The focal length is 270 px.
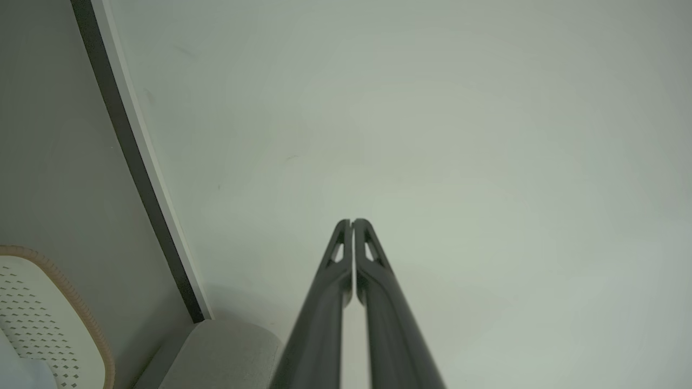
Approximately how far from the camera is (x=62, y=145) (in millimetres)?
437

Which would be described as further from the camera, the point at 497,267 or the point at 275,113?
the point at 497,267

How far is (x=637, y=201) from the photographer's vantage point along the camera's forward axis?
1.956 feet

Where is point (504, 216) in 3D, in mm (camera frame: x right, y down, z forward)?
(381, 26, 632)

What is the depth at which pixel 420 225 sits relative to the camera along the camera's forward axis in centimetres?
65.0

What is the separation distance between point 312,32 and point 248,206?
15.50 inches

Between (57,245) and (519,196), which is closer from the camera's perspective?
(57,245)

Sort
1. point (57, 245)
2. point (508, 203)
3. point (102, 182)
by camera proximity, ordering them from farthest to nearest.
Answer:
point (508, 203) → point (102, 182) → point (57, 245)

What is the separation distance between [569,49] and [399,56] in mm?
315

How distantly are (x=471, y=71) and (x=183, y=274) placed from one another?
862mm

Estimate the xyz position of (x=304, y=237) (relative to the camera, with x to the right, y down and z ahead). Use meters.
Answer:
(-0.108, 0.082, 0.671)

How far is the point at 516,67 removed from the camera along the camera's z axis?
48.7 cm

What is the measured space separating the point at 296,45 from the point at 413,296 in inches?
26.85

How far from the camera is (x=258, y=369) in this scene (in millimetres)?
610

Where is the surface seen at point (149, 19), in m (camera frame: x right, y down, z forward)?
(-0.361, -0.341, 0.462)

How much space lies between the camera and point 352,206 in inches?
24.73

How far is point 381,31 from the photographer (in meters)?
0.47

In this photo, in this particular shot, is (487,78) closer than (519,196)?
Yes

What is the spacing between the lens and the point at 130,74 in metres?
0.50

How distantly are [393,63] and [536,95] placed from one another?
29.0cm

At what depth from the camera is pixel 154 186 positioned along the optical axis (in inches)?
23.74

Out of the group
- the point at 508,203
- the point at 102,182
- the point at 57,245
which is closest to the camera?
the point at 57,245

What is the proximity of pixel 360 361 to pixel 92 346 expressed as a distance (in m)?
0.73
